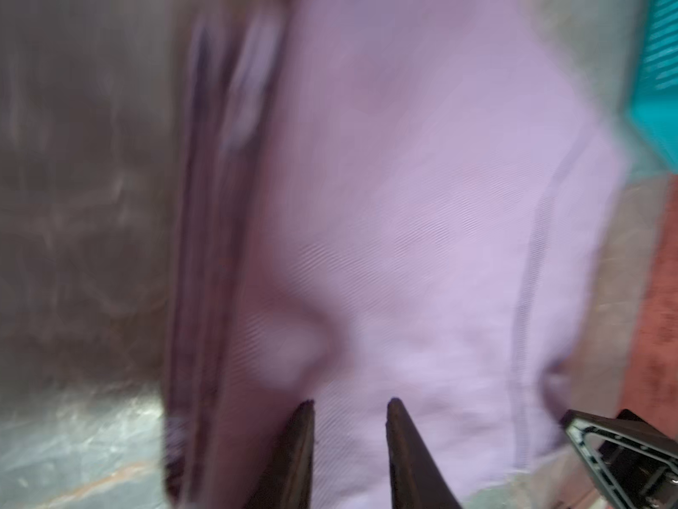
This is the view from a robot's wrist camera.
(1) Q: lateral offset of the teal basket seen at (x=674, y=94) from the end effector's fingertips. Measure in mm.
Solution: right by 327
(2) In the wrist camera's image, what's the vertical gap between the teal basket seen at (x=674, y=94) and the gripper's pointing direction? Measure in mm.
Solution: up by 92
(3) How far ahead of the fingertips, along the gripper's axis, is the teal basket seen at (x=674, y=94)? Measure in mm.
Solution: 255
